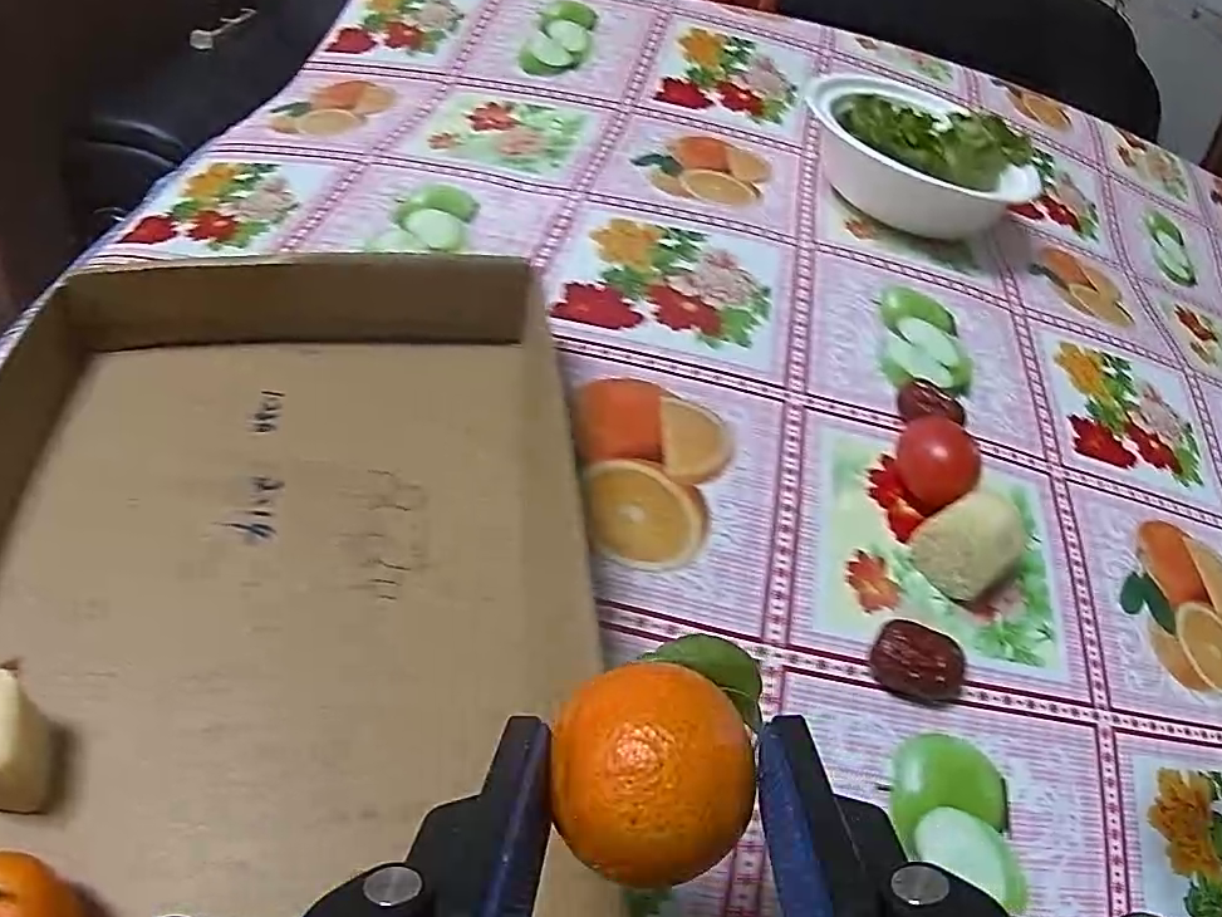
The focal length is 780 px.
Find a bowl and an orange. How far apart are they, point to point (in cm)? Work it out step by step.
Bowl: pixel (924, 157), depth ~ 37.8 cm
Orange: pixel (651, 773), depth ~ 10.2 cm
Offset in the image plane ~ 28.8 cm
Depth offset = 37.8 - 10.2 = 27.6 cm
Total distance = sqrt(offset in the image plane**2 + depth offset**2) = sqrt(28.8**2 + 27.6**2) = 39.9 cm
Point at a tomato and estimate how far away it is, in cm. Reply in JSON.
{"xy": [937, 459], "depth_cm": 26.6}
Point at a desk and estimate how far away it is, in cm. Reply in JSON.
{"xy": [1069, 343], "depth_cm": 37.0}
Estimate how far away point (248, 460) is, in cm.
23.8
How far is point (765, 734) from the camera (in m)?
0.115
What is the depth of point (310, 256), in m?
0.261
